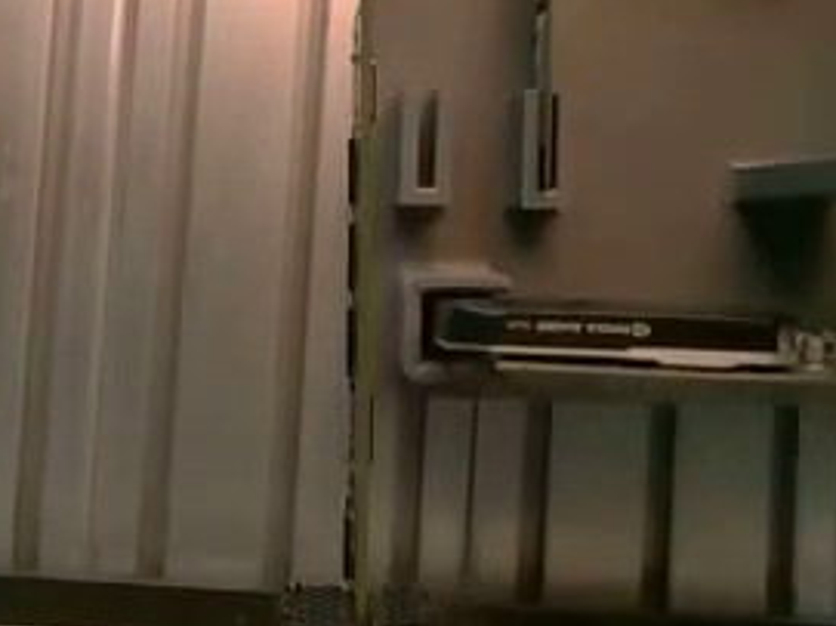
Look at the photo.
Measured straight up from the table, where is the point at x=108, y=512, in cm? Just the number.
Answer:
0.0
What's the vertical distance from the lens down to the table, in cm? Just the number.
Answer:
38.8
